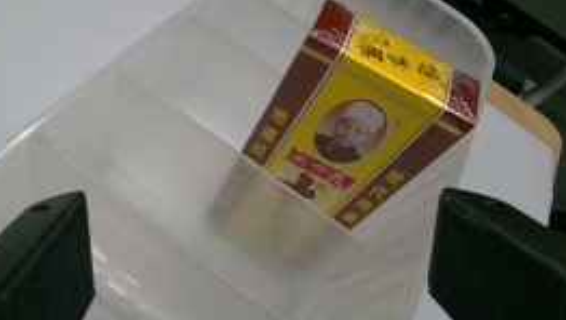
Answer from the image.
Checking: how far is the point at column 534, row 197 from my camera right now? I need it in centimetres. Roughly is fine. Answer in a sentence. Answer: The point at column 534, row 197 appears at a camera distance of 37 centimetres.
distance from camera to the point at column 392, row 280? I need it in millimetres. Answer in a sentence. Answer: Seen from the camera, the point at column 392, row 280 lies at a depth of 177 millimetres.
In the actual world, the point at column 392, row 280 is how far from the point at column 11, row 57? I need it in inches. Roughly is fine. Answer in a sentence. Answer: The distance separating the point at column 392, row 280 and the point at column 11, row 57 is roughly 9 inches.
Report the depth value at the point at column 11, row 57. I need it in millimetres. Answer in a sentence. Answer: The point at column 11, row 57 appears at a camera distance of 248 millimetres.
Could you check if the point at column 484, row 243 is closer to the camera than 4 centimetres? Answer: no
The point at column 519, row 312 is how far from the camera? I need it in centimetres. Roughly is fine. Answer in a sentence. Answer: The point at column 519, row 312 lies at roughly 8 centimetres from the camera.
